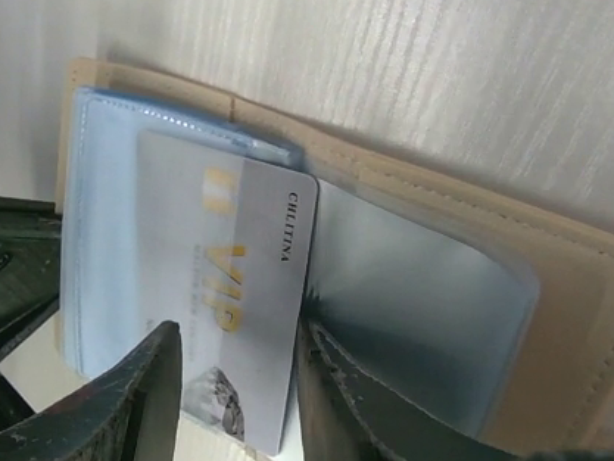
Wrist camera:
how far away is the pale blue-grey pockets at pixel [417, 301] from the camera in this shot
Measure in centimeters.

13.0 centimeters.

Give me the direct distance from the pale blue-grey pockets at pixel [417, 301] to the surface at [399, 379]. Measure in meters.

0.020 meters.

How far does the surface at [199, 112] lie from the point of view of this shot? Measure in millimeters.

155 millimeters.

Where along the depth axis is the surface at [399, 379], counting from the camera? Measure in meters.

0.136 meters.

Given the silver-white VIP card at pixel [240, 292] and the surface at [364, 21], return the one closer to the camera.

The surface at [364, 21].

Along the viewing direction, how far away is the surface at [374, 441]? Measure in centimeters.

7.5 centimeters.

